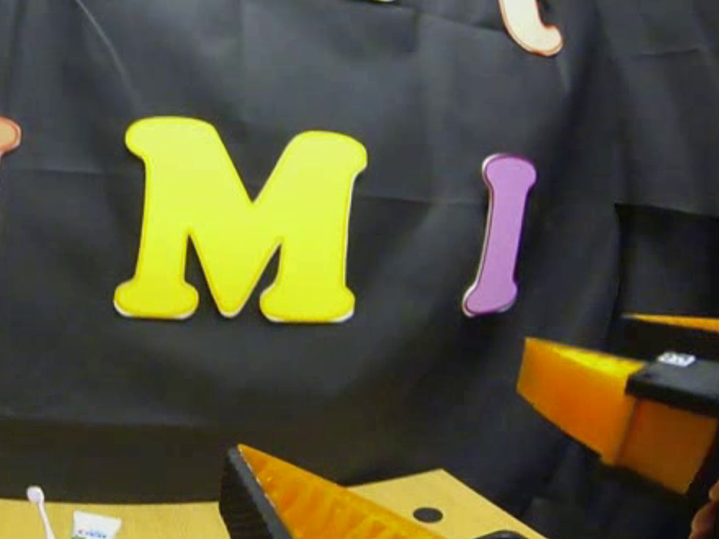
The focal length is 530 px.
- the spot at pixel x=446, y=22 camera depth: 82 centimeters
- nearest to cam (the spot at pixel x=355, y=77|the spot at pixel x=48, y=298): the spot at pixel x=48, y=298
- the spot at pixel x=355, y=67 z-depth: 72 centimeters
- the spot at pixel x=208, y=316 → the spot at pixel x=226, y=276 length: 6 centimeters
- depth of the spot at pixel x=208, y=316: 65 centimeters
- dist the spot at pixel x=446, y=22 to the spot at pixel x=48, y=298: 82 centimeters
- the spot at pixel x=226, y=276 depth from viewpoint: 65 centimeters
